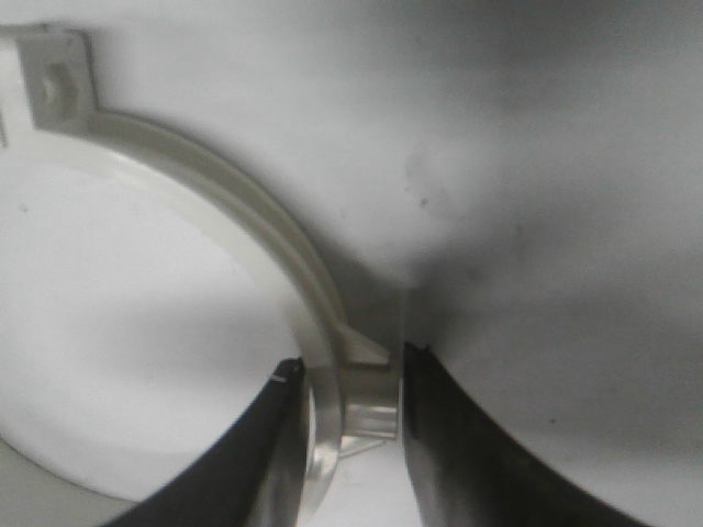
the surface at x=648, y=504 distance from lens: 5.5 in.
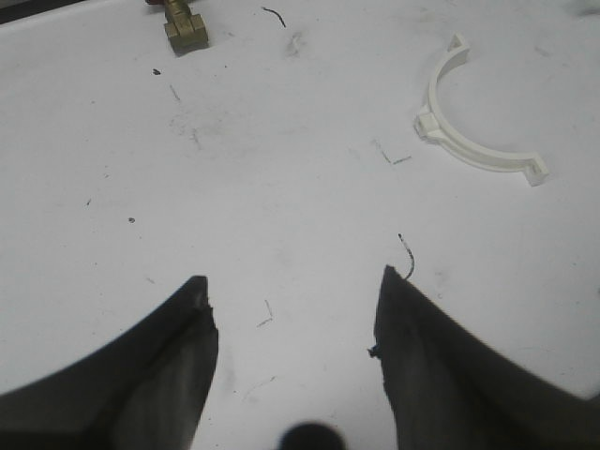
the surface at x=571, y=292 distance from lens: 12.8 in.
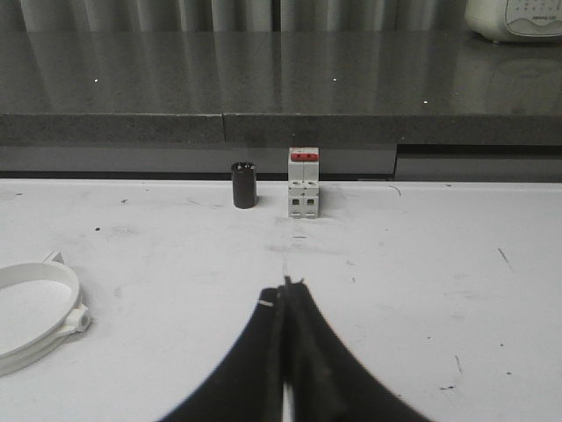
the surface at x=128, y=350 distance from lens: 13.8 in.
